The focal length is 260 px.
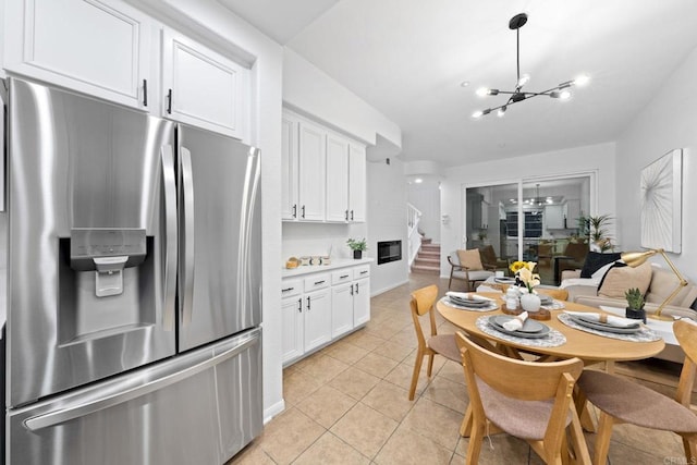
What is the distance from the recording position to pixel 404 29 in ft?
7.16

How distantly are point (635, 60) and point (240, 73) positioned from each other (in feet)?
12.5

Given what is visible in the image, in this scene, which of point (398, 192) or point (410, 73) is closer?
point (410, 73)

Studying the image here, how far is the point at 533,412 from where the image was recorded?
1220 millimetres

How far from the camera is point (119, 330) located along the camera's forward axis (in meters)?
1.09

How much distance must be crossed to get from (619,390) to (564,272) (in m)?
4.16

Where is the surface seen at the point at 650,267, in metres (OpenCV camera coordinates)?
(3.38, 0.39, 2.86)

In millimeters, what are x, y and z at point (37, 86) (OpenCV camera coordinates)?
(-1078, -506, 887)

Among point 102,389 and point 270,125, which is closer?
point 102,389

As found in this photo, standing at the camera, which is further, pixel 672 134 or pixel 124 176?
pixel 672 134

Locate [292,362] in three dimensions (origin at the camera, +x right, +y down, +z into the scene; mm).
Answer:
(-548, 1267, 2500)

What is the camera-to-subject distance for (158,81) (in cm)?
139

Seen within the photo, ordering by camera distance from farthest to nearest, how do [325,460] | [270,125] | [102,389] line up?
[270,125] → [325,460] → [102,389]

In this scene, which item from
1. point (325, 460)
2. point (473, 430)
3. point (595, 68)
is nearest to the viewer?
point (473, 430)

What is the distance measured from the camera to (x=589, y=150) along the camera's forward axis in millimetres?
5211

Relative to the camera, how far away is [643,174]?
366 centimetres

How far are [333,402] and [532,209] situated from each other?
609 cm

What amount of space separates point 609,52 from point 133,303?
169 inches

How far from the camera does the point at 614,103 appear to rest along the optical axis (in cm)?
351

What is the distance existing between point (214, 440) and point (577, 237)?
689cm

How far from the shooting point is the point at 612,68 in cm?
273

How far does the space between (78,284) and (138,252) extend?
0.79 feet

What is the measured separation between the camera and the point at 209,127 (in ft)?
5.15
